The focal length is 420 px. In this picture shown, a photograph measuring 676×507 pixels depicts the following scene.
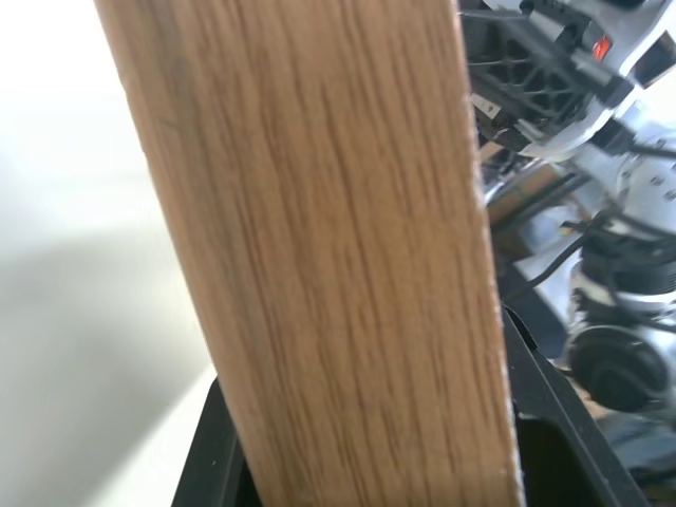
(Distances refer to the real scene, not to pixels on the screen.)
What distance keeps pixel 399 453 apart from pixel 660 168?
0.845 feet

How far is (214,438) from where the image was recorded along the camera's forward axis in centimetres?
6.5

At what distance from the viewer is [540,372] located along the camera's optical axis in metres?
0.07

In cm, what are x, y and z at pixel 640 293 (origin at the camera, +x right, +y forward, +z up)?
(20.3, 27.5, -2.6)

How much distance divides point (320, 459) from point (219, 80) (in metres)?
0.05

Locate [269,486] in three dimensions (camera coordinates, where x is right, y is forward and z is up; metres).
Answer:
(-0.010, 0.060, -0.034)

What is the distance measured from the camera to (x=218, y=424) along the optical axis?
0.219 ft

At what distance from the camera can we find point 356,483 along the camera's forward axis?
0.192 ft

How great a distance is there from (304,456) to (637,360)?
1.001 ft

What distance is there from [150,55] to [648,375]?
0.34 metres

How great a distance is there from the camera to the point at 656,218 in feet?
0.81

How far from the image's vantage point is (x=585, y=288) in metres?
0.30

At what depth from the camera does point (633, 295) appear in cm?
27.8

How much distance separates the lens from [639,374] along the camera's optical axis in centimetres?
27.9

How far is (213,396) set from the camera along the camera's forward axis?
72mm

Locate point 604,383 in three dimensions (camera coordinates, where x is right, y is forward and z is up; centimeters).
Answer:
(19.1, 29.4, -9.3)
